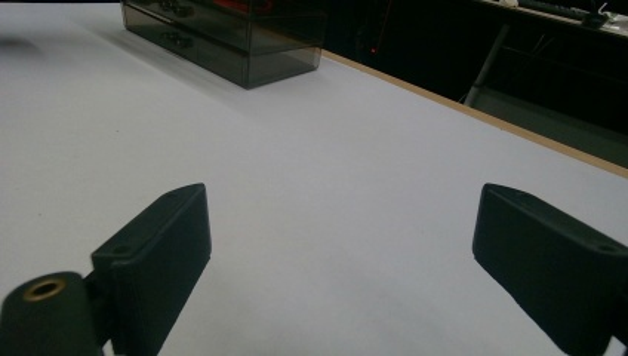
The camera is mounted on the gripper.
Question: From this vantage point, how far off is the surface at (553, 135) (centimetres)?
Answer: 142.6 centimetres

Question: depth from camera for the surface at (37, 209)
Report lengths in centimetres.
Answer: 16.9 centimetres

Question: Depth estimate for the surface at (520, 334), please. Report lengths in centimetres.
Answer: 16.3 centimetres

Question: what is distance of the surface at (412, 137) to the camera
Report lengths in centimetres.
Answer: 32.8 centimetres

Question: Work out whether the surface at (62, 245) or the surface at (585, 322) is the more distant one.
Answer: The surface at (62, 245)

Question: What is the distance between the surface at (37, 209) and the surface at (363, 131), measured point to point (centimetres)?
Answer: 25.4 centimetres

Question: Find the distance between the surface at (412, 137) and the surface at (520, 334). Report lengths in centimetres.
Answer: 20.5 centimetres

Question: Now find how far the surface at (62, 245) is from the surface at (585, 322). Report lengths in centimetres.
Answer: 19.8 centimetres

